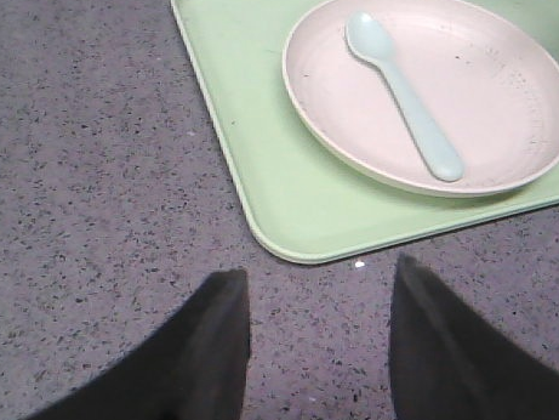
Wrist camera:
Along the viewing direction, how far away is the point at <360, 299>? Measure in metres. About 0.317 meters
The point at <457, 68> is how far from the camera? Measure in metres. About 0.428 meters
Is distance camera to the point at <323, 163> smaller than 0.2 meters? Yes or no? No
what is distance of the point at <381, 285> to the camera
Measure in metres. About 0.323 meters
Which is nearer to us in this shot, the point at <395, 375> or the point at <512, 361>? The point at <512, 361>
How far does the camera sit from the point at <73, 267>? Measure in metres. About 0.315 meters
